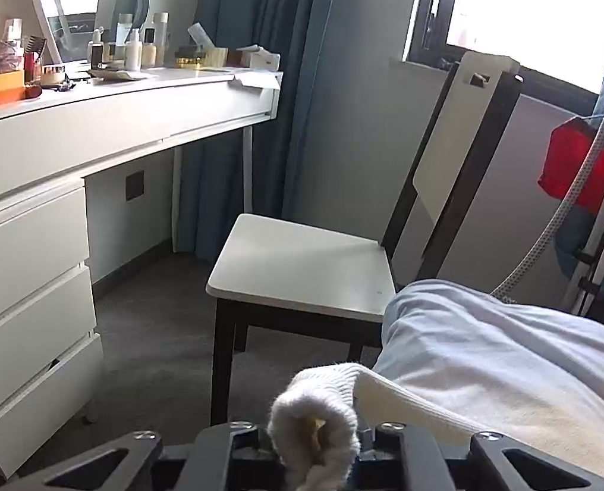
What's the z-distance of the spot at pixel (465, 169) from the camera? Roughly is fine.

Estimated at 741mm.

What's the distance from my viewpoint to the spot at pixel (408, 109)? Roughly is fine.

Roughly 1490mm.

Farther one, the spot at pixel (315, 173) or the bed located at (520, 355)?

That would be the spot at pixel (315, 173).

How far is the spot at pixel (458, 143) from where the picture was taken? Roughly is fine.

Approximately 803mm.

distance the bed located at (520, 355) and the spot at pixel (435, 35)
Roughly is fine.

About 1391mm, straight-line.

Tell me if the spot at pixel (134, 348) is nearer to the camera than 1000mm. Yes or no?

No

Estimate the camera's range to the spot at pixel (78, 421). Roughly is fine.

Maybe 1006mm.

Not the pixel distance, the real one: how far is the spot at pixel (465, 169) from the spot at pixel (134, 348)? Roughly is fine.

Best guess: 1071mm.

